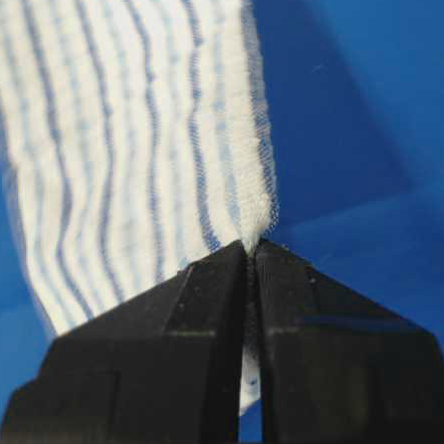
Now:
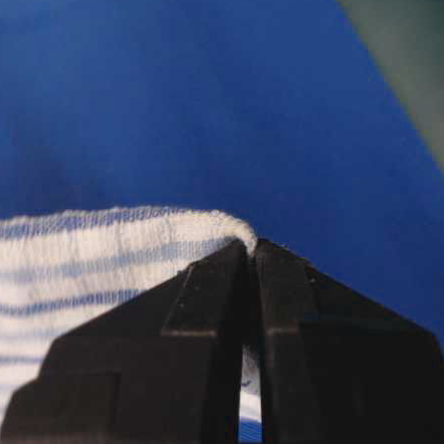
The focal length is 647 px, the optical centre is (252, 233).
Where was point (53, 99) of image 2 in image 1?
out of view
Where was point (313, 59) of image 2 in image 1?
out of view
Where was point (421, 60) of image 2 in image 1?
out of view
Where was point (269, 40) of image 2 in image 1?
out of view
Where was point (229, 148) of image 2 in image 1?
out of view
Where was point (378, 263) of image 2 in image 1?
out of view
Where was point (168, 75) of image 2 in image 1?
out of view
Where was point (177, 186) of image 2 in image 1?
out of view
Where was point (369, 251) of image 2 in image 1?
out of view
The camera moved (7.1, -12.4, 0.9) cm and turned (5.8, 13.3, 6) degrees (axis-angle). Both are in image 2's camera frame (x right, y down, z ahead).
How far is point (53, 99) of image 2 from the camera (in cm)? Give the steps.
Match in image 1: out of view, so can't triangulate
Depth by eye ≈ 36.5 cm
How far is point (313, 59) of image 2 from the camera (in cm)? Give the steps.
Match in image 1: out of view, so can't triangulate
Depth by eye ≈ 38.6 cm
